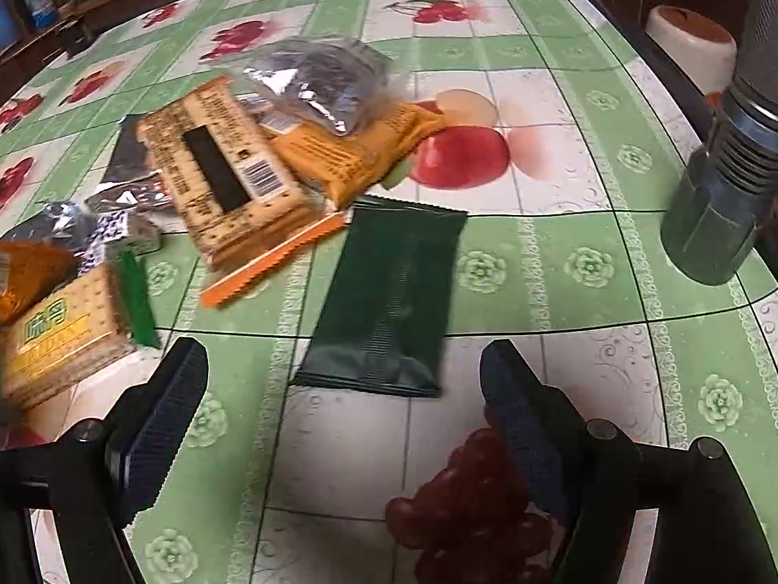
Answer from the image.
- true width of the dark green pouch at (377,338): 4.8 cm
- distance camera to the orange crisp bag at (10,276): 16.3 cm
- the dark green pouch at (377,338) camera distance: 15.4 cm
